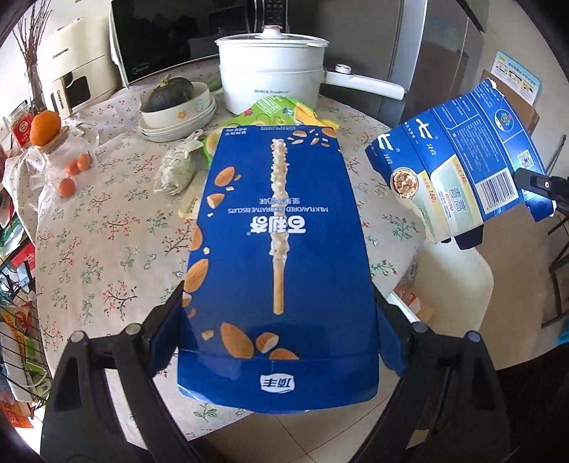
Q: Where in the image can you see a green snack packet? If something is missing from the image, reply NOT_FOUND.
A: [274, 111]
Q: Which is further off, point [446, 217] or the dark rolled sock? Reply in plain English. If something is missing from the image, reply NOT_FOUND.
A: NOT_FOUND
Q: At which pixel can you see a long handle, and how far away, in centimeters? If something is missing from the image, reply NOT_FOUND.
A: [368, 84], 38.2 centimetres
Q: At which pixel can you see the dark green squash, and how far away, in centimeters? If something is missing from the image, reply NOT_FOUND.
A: [168, 95], 32.2 centimetres
